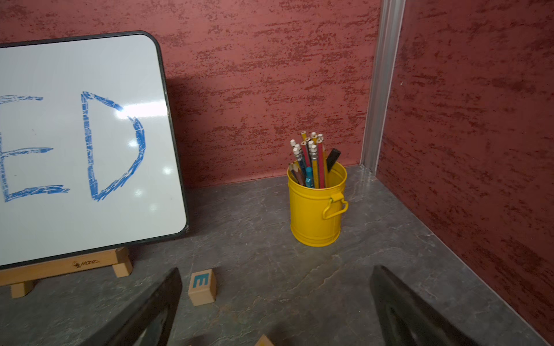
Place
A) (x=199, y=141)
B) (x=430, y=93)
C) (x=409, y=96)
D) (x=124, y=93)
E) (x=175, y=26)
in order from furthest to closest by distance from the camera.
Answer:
(x=199, y=141) > (x=409, y=96) > (x=175, y=26) > (x=430, y=93) > (x=124, y=93)

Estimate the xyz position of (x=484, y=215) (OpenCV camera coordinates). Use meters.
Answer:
(0.318, 0.066, 0.292)

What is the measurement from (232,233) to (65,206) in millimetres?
258

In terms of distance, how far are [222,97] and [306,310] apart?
1.347 ft

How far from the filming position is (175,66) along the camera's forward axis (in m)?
0.41

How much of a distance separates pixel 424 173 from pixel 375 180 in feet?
0.32

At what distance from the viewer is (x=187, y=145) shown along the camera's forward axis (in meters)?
0.48

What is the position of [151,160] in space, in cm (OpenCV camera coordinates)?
(-19.0, -1.3, 30.1)

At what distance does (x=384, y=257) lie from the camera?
30.2cm

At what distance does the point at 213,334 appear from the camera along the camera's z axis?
24.0cm

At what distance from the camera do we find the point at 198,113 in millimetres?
453

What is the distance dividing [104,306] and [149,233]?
0.346 feet

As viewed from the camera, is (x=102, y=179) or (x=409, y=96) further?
(x=409, y=96)

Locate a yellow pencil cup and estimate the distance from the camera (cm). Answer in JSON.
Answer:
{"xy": [316, 209], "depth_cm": 29.2}

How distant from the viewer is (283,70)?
1.435 feet

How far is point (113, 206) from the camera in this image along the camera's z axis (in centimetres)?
30.0

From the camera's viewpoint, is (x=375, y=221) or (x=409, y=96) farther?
(x=409, y=96)

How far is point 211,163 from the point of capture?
1.682 ft
